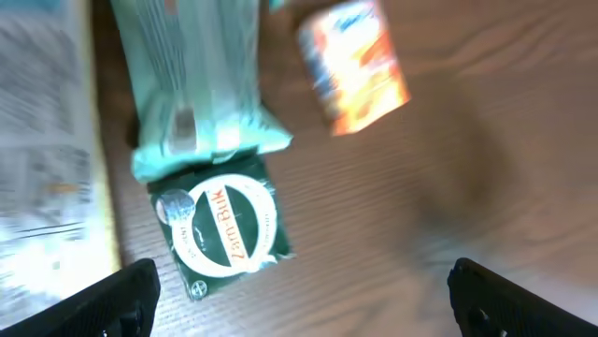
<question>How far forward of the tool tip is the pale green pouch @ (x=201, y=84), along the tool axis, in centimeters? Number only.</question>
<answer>7.1</answer>
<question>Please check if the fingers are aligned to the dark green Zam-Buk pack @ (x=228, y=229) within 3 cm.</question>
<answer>No</answer>
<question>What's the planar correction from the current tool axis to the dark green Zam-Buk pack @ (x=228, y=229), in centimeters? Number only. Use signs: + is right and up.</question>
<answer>[-3.9, -2.9]</answer>
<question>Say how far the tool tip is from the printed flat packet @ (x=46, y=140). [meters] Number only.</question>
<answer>0.106</answer>
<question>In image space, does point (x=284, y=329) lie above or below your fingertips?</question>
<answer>Below</answer>
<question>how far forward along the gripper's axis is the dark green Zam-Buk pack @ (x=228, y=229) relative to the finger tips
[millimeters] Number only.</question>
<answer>61</answer>
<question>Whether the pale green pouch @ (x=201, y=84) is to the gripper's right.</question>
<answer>No</answer>
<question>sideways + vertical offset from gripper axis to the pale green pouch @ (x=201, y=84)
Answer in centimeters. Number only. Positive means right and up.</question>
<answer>[-4.5, 4.6]</answer>
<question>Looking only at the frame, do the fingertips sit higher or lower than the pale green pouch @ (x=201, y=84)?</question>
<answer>Lower</answer>
